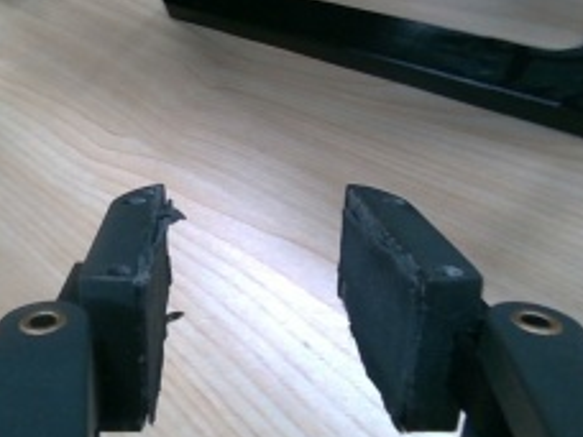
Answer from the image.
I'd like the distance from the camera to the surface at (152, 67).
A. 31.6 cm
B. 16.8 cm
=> A
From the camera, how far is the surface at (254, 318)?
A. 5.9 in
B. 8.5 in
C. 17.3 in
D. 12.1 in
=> B
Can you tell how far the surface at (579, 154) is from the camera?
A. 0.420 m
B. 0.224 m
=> B
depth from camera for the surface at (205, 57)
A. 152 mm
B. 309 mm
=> B
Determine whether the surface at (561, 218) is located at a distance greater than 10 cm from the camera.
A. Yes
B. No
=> A
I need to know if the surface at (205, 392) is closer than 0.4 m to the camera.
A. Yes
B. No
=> A
